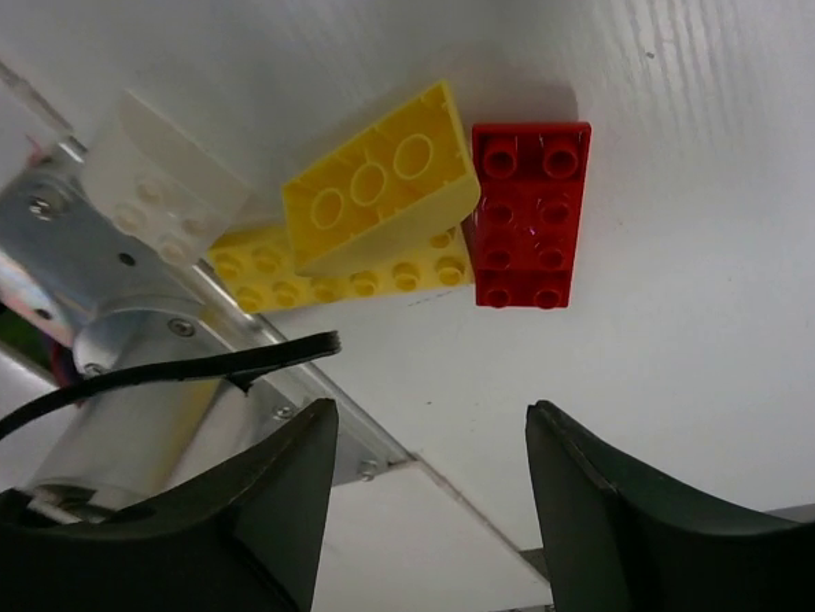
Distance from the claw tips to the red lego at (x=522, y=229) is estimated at 6 centimetres.
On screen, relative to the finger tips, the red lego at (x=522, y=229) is higher.
